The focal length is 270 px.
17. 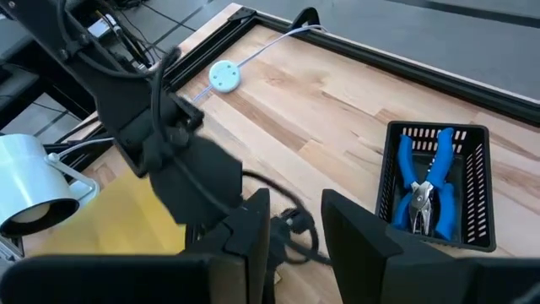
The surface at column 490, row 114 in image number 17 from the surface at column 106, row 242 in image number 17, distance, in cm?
65.4
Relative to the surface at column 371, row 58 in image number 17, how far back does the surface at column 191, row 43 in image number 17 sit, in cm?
25.9
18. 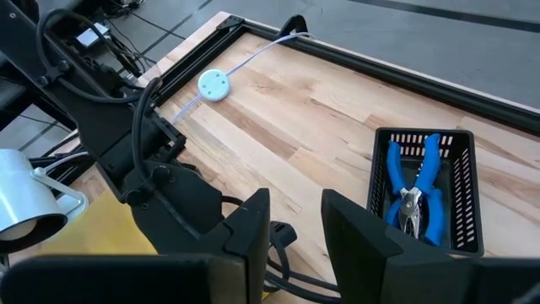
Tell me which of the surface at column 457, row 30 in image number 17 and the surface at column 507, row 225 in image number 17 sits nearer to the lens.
surface at column 507, row 225 in image number 17
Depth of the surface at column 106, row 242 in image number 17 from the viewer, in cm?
48.4
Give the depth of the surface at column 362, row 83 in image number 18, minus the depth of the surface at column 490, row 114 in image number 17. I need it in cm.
11.2
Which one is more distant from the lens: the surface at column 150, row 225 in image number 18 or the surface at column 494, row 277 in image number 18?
surface at column 150, row 225 in image number 18
